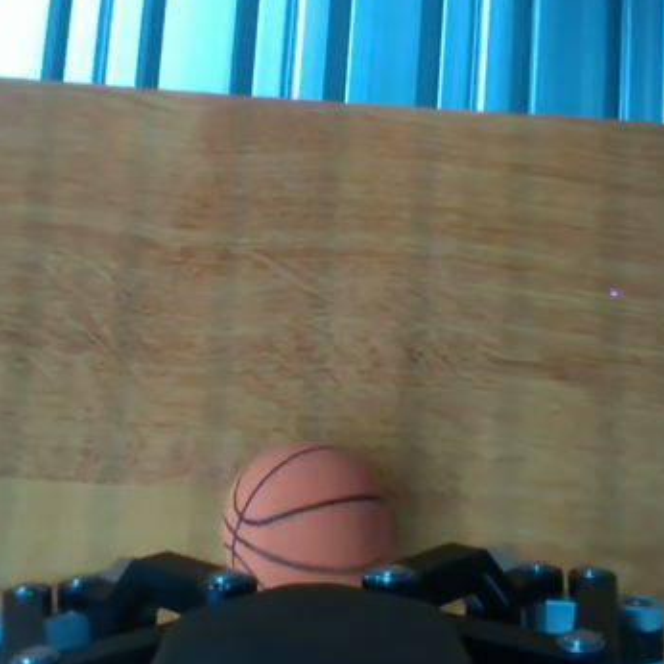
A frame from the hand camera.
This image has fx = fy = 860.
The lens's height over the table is 35 centimeters.
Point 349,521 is 5 centimeters above the table.
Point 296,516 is 6 centimeters above the table.
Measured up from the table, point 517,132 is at 0 centimeters.
